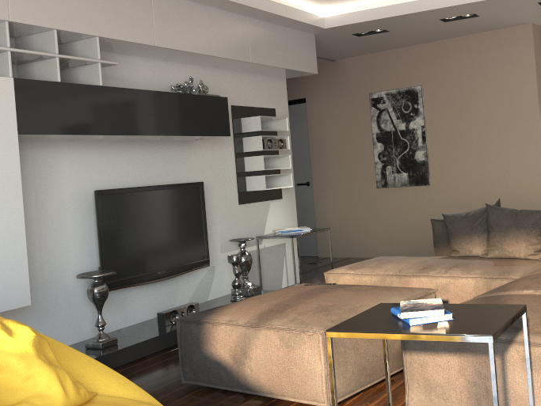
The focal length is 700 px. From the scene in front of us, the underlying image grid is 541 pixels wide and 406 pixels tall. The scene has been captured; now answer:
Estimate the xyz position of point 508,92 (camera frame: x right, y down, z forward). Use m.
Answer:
(2.54, -1.18, 7.14)

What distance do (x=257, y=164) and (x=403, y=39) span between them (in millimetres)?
2379

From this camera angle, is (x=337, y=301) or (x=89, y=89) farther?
(x=89, y=89)

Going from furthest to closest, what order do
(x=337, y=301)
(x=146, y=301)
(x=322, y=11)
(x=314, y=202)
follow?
1. (x=314, y=202)
2. (x=322, y=11)
3. (x=146, y=301)
4. (x=337, y=301)

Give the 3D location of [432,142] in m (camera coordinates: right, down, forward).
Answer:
(1.85, -0.69, 7.85)

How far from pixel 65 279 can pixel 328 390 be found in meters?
2.31

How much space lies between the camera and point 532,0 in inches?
231

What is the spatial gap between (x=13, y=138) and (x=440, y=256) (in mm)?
2865

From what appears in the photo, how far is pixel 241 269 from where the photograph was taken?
233 inches

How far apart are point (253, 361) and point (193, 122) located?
238 cm

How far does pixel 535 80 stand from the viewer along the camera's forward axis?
22.7 feet

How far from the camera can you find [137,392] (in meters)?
2.63

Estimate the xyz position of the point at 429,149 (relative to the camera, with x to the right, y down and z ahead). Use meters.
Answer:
(1.83, -0.62, 7.88)

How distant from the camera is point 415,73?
26.0 ft

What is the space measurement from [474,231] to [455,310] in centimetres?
241

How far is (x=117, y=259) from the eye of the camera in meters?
5.09

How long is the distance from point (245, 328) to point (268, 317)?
0.39 feet

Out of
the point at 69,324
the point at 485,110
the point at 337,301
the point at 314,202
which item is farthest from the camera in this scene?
the point at 314,202

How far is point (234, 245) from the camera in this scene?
6383 millimetres

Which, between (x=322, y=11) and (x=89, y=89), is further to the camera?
(x=322, y=11)

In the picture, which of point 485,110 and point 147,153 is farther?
point 485,110

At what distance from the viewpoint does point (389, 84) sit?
8189mm

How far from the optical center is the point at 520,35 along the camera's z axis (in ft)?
22.9
